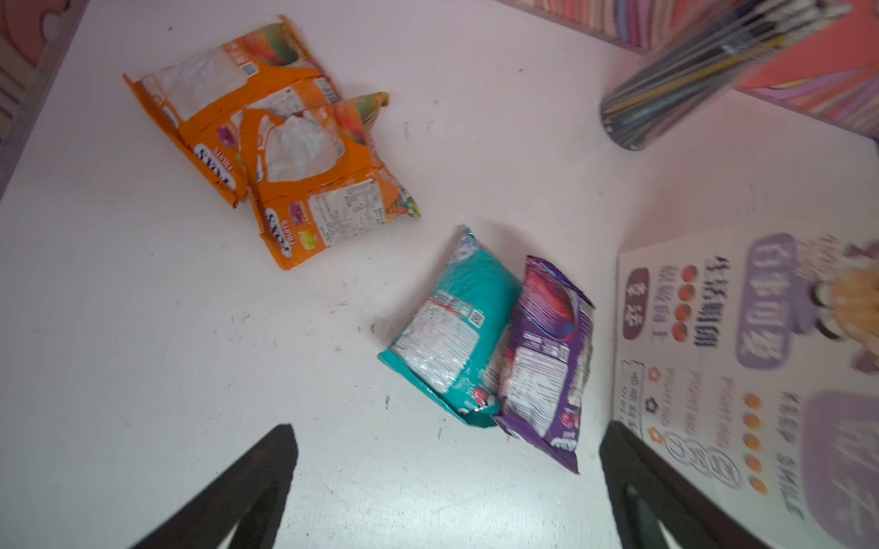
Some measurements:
If the gripper's lateral error is its position minus the purple pouch at (x=545, y=374)'s, with leftward positive in the camera view, is that error negative or positive?
Answer:
positive
If a crop box centered on the purple pouch at (x=545, y=374) were slid until it was centered on the orange pouch at (x=322, y=185), would it slide right or left?
Answer:
left
If the image is revealed gradually from the bottom up, which of the orange pouch at (x=322, y=185) or the purple pouch at (x=545, y=374) appears first?
Answer:
the purple pouch
